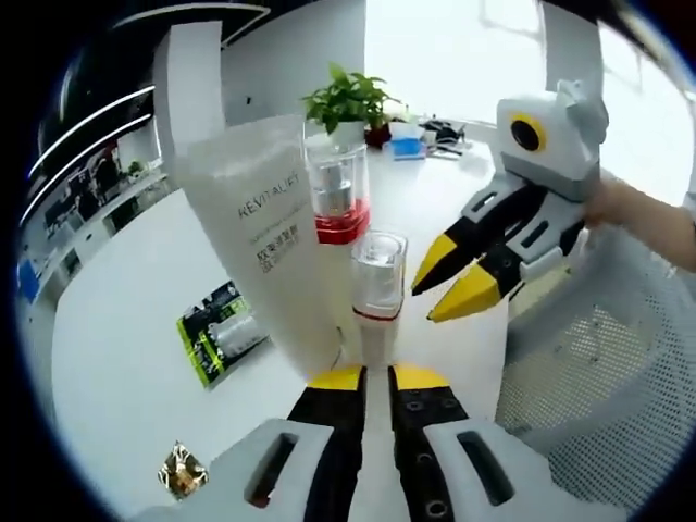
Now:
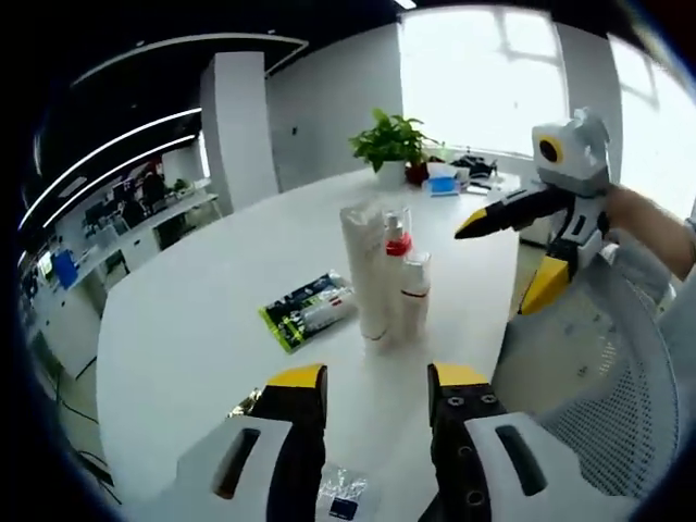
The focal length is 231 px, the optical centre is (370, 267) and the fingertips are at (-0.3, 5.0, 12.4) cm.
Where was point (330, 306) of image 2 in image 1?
[250, 320]
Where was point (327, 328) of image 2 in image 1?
[250, 353]
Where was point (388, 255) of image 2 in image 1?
[325, 242]
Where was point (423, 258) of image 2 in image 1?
[394, 246]
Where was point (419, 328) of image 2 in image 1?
[385, 358]
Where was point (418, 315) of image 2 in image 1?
[383, 344]
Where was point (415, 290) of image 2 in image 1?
[380, 310]
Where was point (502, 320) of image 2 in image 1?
[503, 327]
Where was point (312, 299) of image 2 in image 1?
[235, 304]
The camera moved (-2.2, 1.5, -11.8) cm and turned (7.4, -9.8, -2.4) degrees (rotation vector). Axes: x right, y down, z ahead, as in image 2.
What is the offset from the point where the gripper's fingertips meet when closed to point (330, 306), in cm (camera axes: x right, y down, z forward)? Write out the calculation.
Same point in image 1: (250, 320)
Lens distortion: too large to triangulate
Depth ~ 31.4 cm
Right of the camera ~ -5.6 cm
Down from the camera ~ 5.4 cm
From the fingertips = (right, down, depth) - fingertips = (-5.6, 5.4, 31.4) - (-0.3, 5.0, 12.4) = (-5.3, 0.4, 19.0) cm
Would closing now pinch that exact spot? no
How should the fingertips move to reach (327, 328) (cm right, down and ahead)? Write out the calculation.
Same point in image 1: (250, 353)
Lens distortion: too large to triangulate
Depth ~ 31.8 cm
Right of the camera ~ -6.2 cm
Down from the camera ~ 8.8 cm
From the fingertips = (right, down, depth) - fingertips = (-6.2, 8.8, 31.8) - (-0.3, 5.0, 12.4) = (-5.9, 3.8, 19.4) cm
Would closing now pinch that exact spot? no
